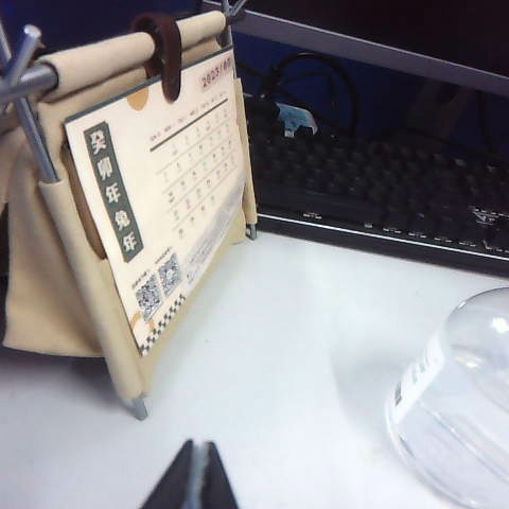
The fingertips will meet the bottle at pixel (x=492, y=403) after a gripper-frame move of 11.8 cm to the right, 8.3 cm down and 9.4 cm forward.
